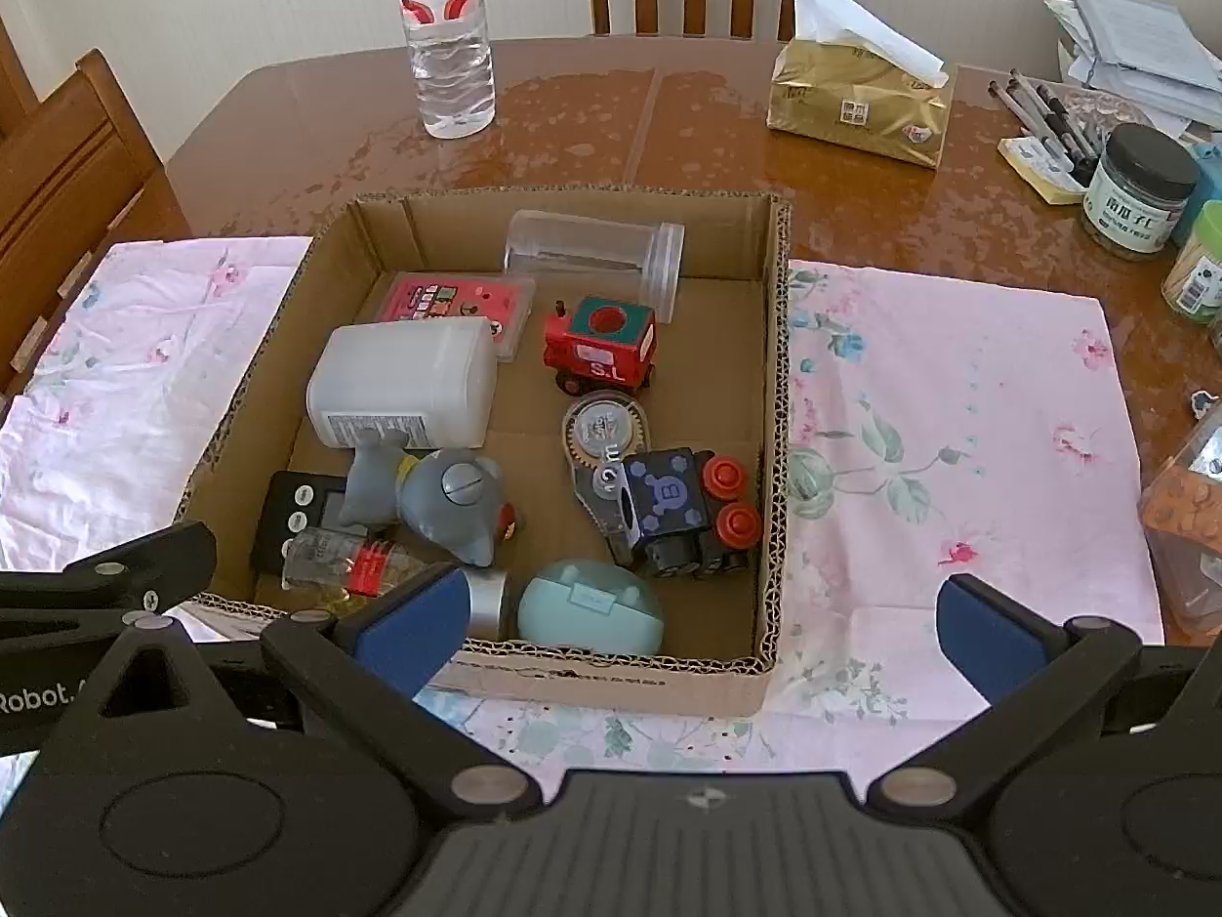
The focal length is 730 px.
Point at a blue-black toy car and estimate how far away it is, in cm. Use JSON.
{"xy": [682, 512], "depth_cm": 28.3}
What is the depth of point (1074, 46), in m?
0.99
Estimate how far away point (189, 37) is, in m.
1.19
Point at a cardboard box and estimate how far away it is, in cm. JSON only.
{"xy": [775, 420], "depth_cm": 28.0}
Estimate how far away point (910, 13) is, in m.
1.16
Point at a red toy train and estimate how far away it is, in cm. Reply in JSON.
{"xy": [600, 343], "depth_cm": 32.2}
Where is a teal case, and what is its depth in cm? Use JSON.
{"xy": [590, 604], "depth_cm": 27.6}
